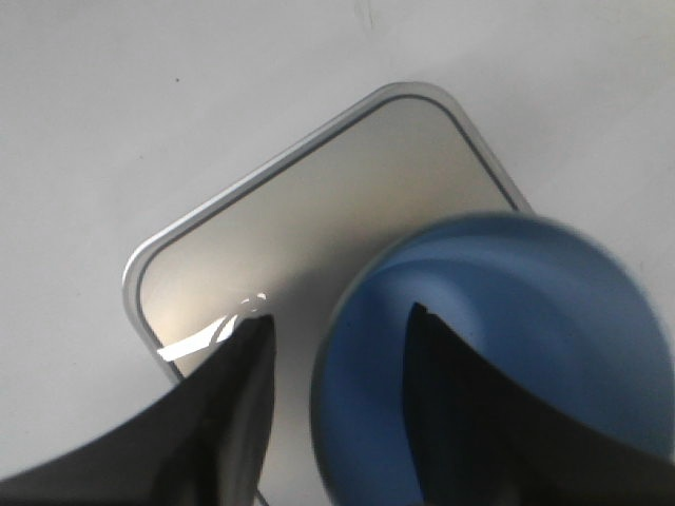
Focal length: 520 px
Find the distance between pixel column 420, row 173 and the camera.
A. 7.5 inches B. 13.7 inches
A. 7.5 inches

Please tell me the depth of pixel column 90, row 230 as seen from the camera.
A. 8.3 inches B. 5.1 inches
A. 8.3 inches

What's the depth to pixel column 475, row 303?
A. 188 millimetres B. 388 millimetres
A. 188 millimetres

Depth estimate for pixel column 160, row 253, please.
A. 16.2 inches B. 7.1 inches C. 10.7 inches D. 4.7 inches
B. 7.1 inches

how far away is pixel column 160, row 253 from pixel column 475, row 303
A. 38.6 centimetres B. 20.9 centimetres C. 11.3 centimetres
C. 11.3 centimetres

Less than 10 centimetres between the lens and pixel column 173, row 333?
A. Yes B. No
B. No

